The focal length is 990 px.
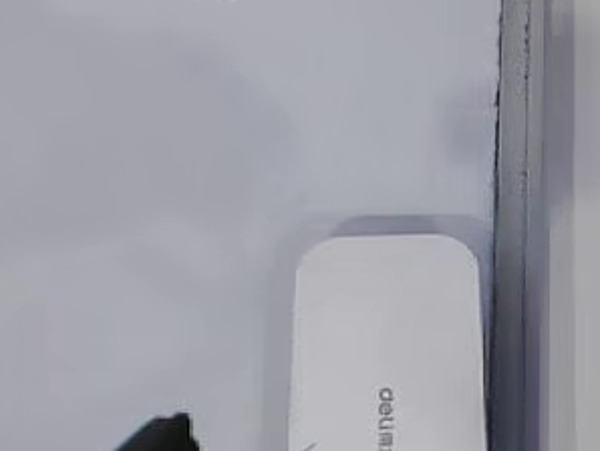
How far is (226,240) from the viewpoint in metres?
0.38

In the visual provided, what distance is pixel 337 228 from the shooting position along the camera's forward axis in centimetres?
37.7

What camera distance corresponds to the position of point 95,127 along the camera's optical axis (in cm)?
40.9

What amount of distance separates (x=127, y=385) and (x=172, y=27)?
0.15 metres

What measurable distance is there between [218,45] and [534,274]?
0.16m

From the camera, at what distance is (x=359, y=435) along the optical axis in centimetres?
32.5

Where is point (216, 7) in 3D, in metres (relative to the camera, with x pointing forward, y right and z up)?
(0.425, -0.034, 0.091)

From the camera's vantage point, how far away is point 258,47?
1.357ft

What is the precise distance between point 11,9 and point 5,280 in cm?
12.3

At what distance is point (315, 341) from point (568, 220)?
0.11m

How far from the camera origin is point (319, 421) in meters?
0.33

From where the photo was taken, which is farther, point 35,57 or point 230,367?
point 35,57

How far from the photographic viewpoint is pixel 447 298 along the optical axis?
33.9 cm

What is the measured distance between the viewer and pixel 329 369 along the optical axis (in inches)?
13.29

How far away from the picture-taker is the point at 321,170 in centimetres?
38.7

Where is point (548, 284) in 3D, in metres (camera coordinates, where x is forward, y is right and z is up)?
(0.361, 0.093, -0.022)

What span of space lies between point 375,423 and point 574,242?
108 mm

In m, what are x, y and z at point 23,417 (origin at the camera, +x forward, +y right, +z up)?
(0.364, -0.096, -0.068)

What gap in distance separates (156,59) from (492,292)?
16.9cm
